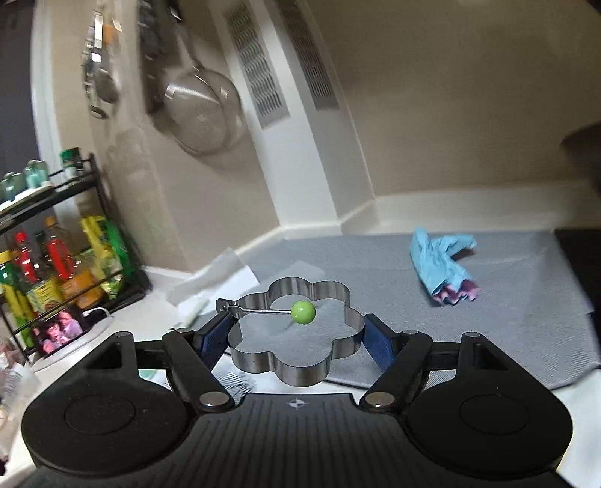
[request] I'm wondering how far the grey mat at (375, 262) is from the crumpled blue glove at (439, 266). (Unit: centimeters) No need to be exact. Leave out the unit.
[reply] 12
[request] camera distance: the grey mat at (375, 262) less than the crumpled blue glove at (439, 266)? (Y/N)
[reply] N.
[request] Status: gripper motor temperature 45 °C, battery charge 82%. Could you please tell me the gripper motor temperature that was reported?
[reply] The reported gripper motor temperature is 45 °C.
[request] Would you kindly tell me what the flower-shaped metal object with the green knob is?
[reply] It is a metal ring mould, like those used for shaping eggs or pancakes, with a small handle.
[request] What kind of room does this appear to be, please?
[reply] It appears to be a kitchen, seen from over a countertop.
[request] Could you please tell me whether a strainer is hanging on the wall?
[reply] Yes, a strainer is hanging on the wall.
